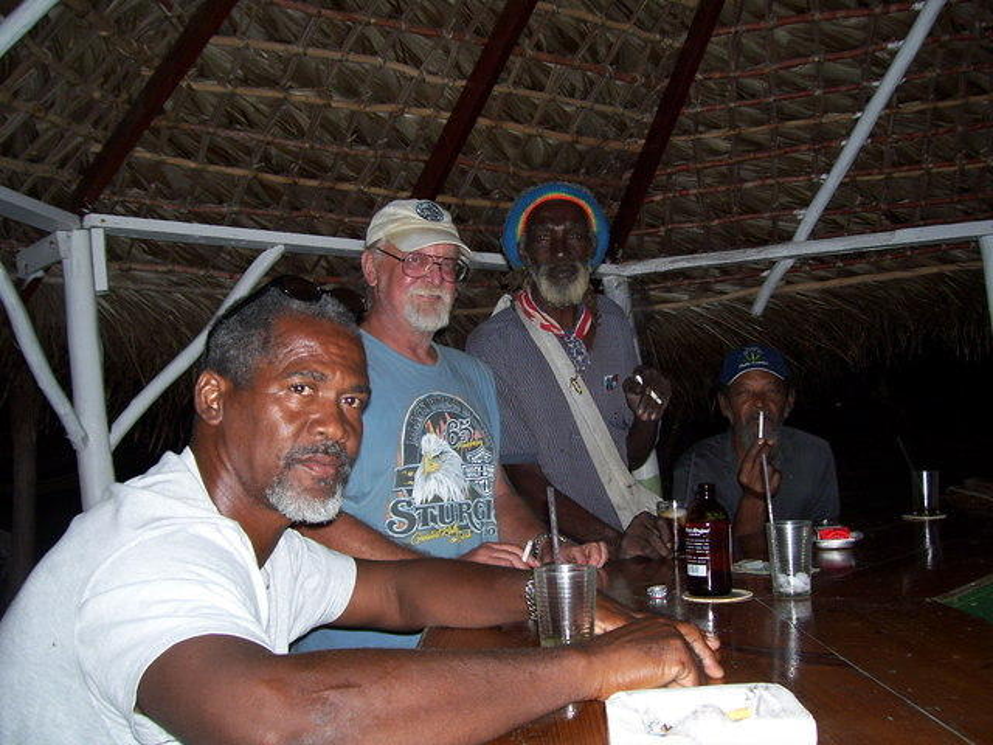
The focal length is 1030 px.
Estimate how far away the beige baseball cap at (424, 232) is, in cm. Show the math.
Edge pixels: (364, 240), (471, 252)
Physical span ≈ 20.2 cm
Apparent span = √((471 - 364)² + (252 - 240)²) = 108 px
Depth = focal length × physical span / apparent span = 1030 × 20.2 / 108 = 192.6 cm
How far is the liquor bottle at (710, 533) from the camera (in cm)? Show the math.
Edge pixels: (705, 483), (709, 598)
Physical span ≈ 16.5 cm
Apparent span = √((709 - 705)² + (598 - 483)²) = 115 px
Depth = focal length × physical span / apparent span = 1030 × 16.5 / 115 = 147.8 cm
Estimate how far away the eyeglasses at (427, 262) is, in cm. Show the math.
Edge pixels: (377, 252), (468, 264)
Physical span ≈ 17.1 cm
Apparent span = √((468 - 377)² + (264 - 252)²) = 92 px
Depth = focal length × physical span / apparent span = 1030 × 17.1 / 92 = 191.4 cm
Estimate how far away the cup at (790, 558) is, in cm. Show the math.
Edge pixels: (790, 519), (790, 597)
Physical span ≈ 11.0 cm
Apparent span = 597 - 519 = 78 px
Depth = focal length × physical span / apparent span = 1030 × 11.0 / 78 = 145.3 cm
